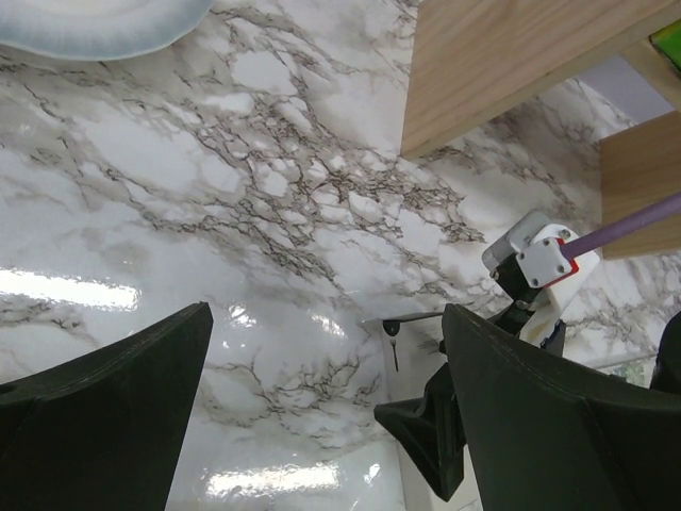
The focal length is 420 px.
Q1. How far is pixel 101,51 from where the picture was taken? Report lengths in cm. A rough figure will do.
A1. 25 centimeters

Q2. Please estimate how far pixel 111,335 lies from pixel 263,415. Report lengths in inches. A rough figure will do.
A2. 5 inches

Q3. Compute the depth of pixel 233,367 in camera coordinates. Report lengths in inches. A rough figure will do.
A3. 12 inches

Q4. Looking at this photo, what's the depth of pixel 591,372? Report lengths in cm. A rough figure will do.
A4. 9 centimeters

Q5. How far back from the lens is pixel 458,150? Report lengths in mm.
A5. 472 millimeters

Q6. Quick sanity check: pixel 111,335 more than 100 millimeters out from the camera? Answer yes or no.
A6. yes

